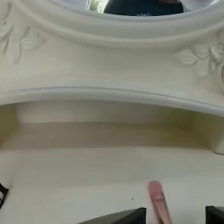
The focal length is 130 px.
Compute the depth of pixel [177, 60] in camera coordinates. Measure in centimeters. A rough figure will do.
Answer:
Approx. 22 centimeters
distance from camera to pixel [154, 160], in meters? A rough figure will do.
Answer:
Approx. 0.16 meters
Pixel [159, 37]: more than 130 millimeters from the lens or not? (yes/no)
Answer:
Yes
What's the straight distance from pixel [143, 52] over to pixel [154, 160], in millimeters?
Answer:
Approx. 180 millimeters
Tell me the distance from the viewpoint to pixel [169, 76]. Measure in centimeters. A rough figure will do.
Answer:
Approx. 23 centimeters
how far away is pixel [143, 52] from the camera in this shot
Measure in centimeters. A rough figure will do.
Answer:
Approx. 22 centimeters
